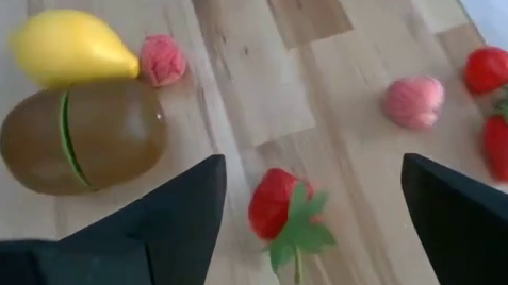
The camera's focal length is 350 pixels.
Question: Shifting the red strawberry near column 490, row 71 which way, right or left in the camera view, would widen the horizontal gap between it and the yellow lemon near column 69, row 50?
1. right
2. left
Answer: 1

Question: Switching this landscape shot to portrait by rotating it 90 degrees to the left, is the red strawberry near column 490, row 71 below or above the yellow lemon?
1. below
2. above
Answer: 2

